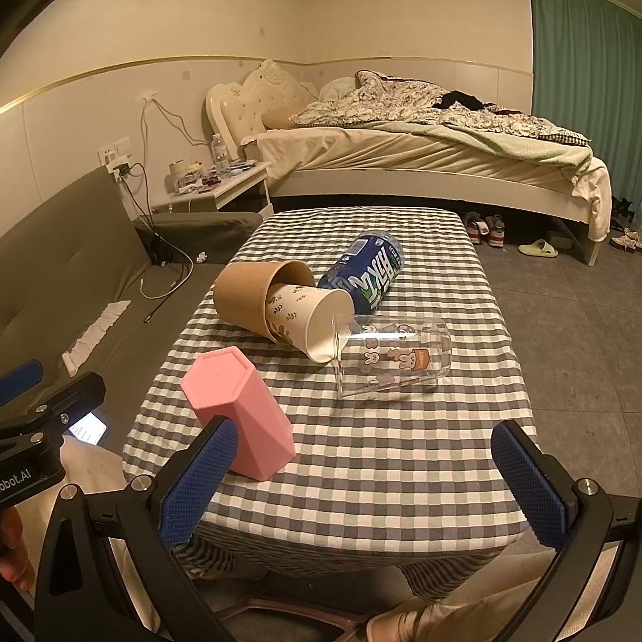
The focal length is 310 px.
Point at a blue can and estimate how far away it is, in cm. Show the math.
Pixel: (372, 261)
Edge pixels: (344, 253), (389, 284)
Span in the image = √((389 − 344)² + (284 − 253)²) = 55 px
Actual span ≈ 6.1 cm
Distance from the camera = focal length × actual span / span in the image = 310 × 6.1 / 55 = 34.4 cm
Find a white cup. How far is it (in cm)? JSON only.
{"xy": [298, 313], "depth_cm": 26.8}
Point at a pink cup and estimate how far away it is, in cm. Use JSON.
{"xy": [221, 382], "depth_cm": 17.1}
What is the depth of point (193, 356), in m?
0.31
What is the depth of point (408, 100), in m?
1.46
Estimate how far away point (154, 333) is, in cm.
64.9
